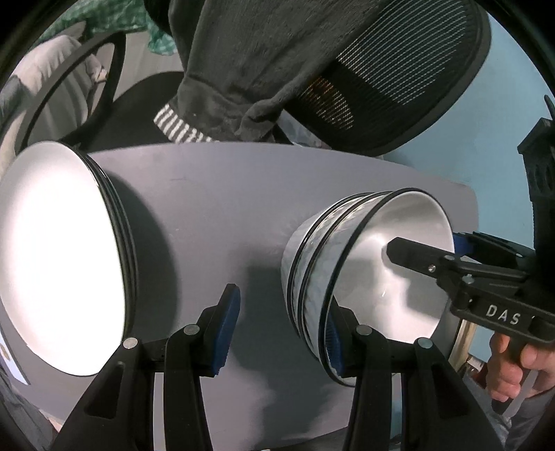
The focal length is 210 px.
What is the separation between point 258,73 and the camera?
0.811 feet

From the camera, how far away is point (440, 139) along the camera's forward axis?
328 millimetres

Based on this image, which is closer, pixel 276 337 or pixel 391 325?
pixel 391 325

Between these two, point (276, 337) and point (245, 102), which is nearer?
point (276, 337)

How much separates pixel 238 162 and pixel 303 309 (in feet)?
0.378

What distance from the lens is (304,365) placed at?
0.587 feet

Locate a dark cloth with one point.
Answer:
(243, 62)

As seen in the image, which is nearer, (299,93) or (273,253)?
(273,253)

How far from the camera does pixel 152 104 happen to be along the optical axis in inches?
12.10

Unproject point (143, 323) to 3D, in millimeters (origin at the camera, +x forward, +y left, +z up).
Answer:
(138, 111, -80)

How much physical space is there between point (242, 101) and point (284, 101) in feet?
0.261

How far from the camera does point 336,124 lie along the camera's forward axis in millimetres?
278

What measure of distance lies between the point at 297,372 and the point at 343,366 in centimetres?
15.3

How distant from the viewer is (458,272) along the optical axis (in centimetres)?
8.0

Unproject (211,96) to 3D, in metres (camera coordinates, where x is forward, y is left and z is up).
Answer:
(0.316, 0.115, 0.229)

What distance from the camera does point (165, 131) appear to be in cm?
31.8

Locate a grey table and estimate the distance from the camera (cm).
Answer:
[208, 208], 15.1 cm

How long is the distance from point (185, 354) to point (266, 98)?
13.08 inches

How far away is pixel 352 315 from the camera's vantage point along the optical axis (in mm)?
87

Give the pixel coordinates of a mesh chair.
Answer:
(400, 87)
